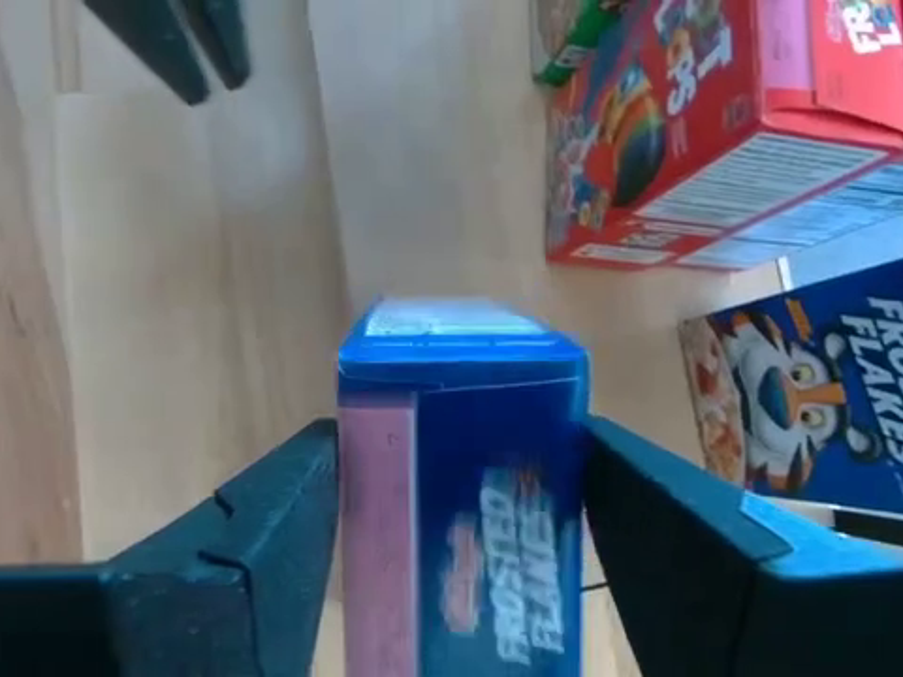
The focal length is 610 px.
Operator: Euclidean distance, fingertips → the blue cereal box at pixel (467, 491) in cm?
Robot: 1.5cm
